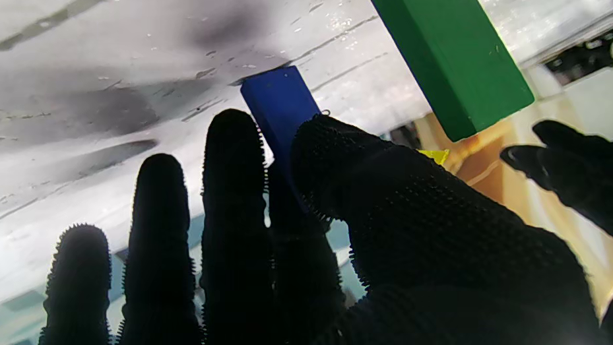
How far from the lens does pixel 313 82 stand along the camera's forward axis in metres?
0.151

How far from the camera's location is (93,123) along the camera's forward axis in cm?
8.5

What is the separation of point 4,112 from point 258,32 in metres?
0.057

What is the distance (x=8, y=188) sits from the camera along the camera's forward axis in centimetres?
9.2

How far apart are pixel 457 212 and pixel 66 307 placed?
122 millimetres

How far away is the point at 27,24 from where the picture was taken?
0.047 metres

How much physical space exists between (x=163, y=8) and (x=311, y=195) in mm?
52

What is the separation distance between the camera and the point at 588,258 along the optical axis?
5.607ft

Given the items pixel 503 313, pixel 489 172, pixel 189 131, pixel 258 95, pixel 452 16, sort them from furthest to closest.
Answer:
pixel 489 172 → pixel 189 131 → pixel 258 95 → pixel 452 16 → pixel 503 313

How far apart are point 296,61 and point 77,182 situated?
0.086m

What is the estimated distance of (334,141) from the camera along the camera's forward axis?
0.302 feet

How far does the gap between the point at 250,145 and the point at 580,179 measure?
0.217m

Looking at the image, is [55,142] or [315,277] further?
[315,277]

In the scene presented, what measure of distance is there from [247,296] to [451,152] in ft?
4.468

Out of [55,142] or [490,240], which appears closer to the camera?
[490,240]

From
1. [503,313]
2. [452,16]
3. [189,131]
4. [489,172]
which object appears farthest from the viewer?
[489,172]

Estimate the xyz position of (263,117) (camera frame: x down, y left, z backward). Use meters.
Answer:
(-0.017, 0.013, -0.110)

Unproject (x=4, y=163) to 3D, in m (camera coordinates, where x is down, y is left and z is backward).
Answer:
(-0.002, 0.073, -0.078)

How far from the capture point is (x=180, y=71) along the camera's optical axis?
8.5cm

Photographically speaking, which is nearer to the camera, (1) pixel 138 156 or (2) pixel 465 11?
(2) pixel 465 11

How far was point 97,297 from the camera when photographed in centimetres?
11.8

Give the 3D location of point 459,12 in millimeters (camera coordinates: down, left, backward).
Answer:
(-32, -30, -78)

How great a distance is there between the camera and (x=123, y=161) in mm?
123
